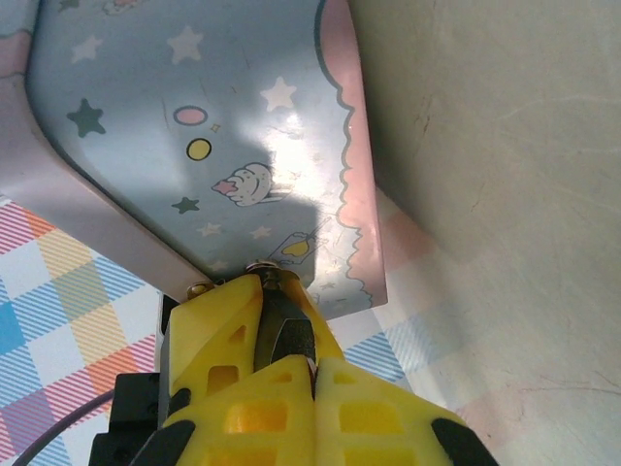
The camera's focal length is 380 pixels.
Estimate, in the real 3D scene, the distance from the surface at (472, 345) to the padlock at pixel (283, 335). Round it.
0.11 meters
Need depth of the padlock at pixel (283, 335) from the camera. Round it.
0.11 meters
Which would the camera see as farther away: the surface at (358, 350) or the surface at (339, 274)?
the surface at (358, 350)
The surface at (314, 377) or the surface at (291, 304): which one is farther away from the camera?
the surface at (291, 304)
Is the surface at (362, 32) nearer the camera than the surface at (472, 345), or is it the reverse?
the surface at (362, 32)
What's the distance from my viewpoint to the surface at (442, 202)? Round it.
0.13 meters
